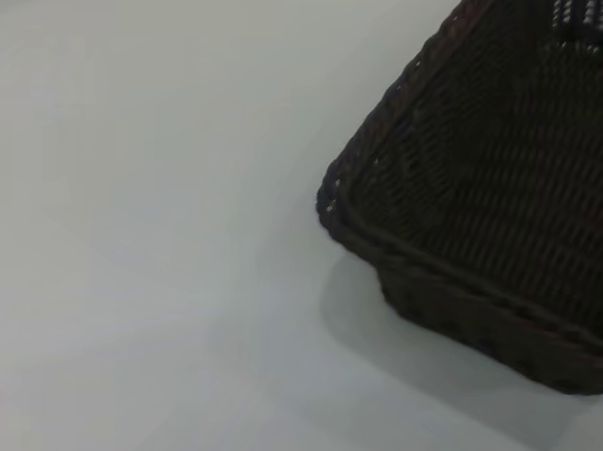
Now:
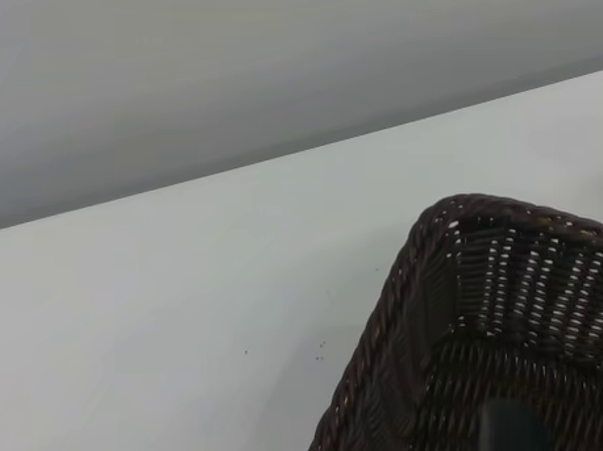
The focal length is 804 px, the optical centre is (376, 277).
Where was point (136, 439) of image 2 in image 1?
[259, 115]
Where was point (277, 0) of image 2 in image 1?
out of view
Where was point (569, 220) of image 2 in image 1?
out of view
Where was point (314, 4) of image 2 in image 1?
out of view
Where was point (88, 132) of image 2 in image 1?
out of view
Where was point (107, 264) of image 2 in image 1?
out of view
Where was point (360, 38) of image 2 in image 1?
out of view
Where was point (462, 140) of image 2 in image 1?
out of view
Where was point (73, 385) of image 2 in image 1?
[213, 74]
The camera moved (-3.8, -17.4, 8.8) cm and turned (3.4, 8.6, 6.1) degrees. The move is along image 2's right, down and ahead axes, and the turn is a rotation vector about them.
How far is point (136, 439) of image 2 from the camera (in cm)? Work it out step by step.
Match in image 1: (259, 115)
Lens distortion: small
With the camera's turn undone = (259, 115) rotated by (-3.4, -8.6, -6.1) degrees = (119, 179)
Parallax in y = 179 − 439 = -260 px
Pixels from centre = 179 − 277 = -98 px
Depth = (focal length × move down − pixels from centre × move ahead) ÷ parallax = (804 × (-17.4) − (-98) × 8.8) ÷ (-260) = (-13989.6 − (-862.4)) ÷ (-260) = -13127.2 ÷ (-260) = 50.5 cm
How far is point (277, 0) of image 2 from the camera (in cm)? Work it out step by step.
Match in image 1: out of view, so can't triangulate
Depth ≈ 60.9 cm
